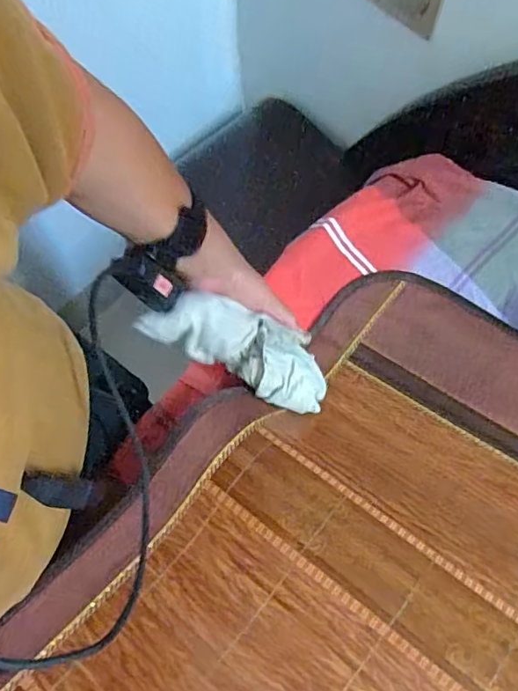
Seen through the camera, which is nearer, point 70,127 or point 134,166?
point 70,127

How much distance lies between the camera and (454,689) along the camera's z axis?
1.208 feet

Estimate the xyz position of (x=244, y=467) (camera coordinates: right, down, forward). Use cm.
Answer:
(-1.3, 10.9, 46.5)

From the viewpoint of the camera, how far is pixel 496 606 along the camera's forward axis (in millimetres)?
401

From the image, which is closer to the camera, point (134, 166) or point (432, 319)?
point (134, 166)

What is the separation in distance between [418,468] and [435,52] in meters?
0.614

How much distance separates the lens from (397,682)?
377 mm

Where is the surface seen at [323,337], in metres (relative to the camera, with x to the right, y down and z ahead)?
(0.074, -0.005, 0.642)

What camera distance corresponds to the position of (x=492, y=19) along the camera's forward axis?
28.20 inches

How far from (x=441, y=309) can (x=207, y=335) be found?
0.957 ft

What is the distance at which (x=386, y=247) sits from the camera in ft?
2.254

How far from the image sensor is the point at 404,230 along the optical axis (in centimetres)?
68.8

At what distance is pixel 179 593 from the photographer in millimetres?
428

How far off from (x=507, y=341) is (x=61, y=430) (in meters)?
0.488

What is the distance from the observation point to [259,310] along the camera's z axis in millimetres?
541

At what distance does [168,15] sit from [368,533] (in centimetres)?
80.8

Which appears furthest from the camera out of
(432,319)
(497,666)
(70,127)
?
(432,319)

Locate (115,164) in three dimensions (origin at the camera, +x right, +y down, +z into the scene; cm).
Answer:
(-10.3, -12.6, 40.5)

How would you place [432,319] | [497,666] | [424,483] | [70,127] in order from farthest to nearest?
1. [432,319]
2. [424,483]
3. [497,666]
4. [70,127]

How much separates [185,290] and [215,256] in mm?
42

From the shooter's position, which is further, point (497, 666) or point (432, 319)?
point (432, 319)

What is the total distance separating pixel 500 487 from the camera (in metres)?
0.526

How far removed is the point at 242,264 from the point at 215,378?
141mm
